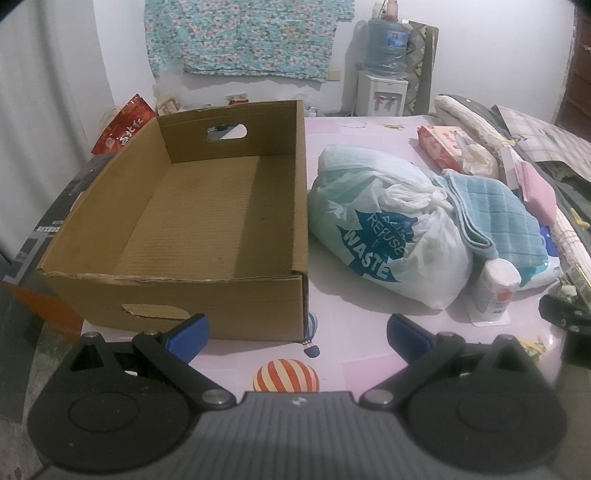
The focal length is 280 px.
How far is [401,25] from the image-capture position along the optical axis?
1147mm

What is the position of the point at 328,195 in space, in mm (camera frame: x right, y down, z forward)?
(34, -64, 320)

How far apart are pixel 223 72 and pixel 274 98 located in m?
0.411

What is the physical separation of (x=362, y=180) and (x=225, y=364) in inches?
9.65

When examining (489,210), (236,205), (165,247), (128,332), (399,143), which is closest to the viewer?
(128,332)

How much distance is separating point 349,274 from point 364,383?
139 mm

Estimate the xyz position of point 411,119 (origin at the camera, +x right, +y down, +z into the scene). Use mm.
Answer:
(313, -364, 662)

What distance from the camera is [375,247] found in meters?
0.280

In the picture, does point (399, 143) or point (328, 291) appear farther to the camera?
point (399, 143)

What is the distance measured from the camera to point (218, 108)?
0.443m

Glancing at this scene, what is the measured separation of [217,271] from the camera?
0.341 meters

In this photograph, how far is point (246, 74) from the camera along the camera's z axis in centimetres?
154.5

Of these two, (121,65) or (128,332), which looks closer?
(128,332)

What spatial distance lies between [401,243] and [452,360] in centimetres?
21.0

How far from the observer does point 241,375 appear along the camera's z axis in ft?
0.820

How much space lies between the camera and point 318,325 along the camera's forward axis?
295 mm

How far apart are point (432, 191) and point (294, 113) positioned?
283 millimetres

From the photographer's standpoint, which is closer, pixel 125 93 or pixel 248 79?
pixel 125 93

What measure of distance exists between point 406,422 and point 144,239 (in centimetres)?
43.0

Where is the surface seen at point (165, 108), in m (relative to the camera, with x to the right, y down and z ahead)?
(-0.921, -0.972, 1.551)

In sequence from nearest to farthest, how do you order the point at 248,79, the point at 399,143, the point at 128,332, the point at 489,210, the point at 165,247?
1. the point at 128,332
2. the point at 489,210
3. the point at 165,247
4. the point at 399,143
5. the point at 248,79

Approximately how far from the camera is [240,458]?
0.040 m

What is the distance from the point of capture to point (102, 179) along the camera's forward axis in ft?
0.969
